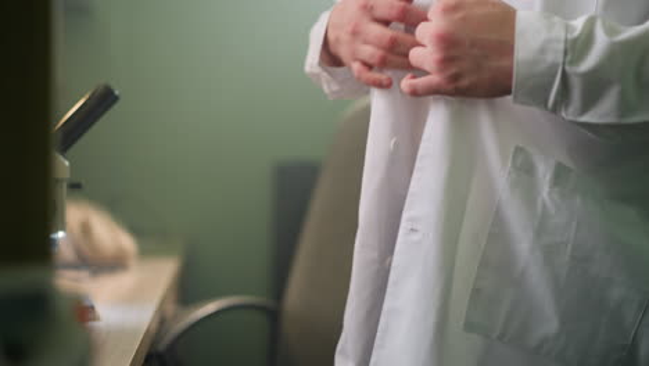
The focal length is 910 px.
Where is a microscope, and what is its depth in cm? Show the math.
Position in the image: (67, 142)
Endpoints: (53, 248), (97, 86)
Apparent size = √((97 − 53)² + (248 − 86)²) = 168 px
Real size ≈ 22.5 cm
Distance = focal length × real size ÷ apparent size = 910 × 22.5 ÷ 168 = 121.9 cm
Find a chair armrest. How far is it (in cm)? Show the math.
Position in the image: (208, 314)
Endpoints: (158, 337), (273, 301)
Apparent size = √((273 − 158)² + (337 − 301)²) = 121 px
Real size ≈ 24.5 cm
Distance = focal length × real size ÷ apparent size = 910 × 24.5 ÷ 121 = 184.3 cm
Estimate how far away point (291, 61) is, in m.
2.424
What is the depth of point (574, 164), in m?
1.138
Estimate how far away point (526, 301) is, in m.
1.138
